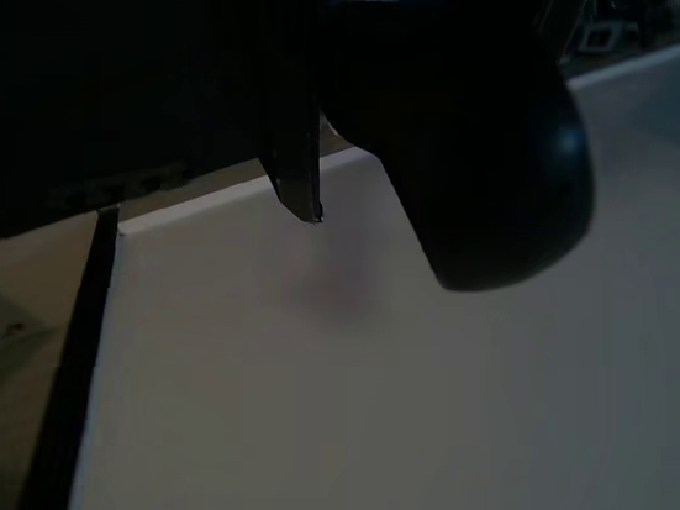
Q: So how far away from us is the point at [165, 313] in this picture?
Options: 744 mm | 429 mm
A: 429 mm
Q: Quick one: the point at [302, 434] or the point at [453, 490], which is farther out from the camera?
Options: the point at [453, 490] | the point at [302, 434]
A: the point at [302, 434]
Q: Compare the depth of the point at [489, 504] and the point at [109, 446]; which is closer to the camera?
Options: the point at [109, 446] | the point at [489, 504]
A: the point at [489, 504]
